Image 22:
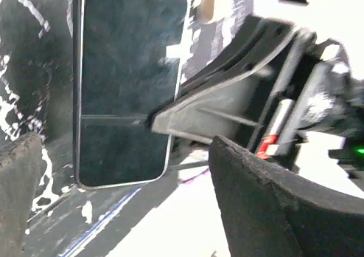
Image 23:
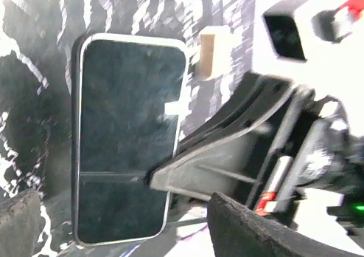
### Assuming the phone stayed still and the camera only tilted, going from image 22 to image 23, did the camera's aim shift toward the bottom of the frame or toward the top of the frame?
Toward the top of the frame.

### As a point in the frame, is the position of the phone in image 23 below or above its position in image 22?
Below.

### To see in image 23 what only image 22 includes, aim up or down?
Down.

